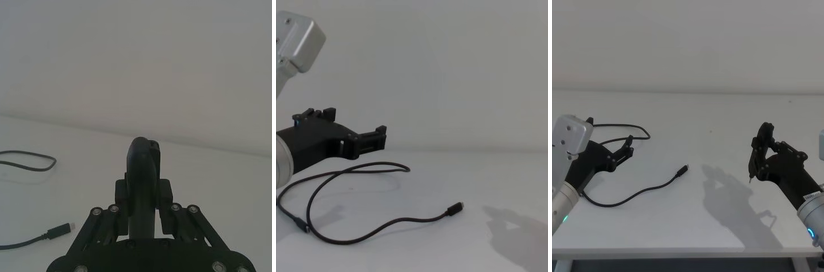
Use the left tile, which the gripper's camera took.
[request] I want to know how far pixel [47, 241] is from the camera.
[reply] Around 32.9 centimetres.
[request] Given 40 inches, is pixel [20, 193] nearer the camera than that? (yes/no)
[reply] Yes.
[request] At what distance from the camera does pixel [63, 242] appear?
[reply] It's roughly 32.8 centimetres from the lens.
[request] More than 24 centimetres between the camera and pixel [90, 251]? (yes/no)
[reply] No.
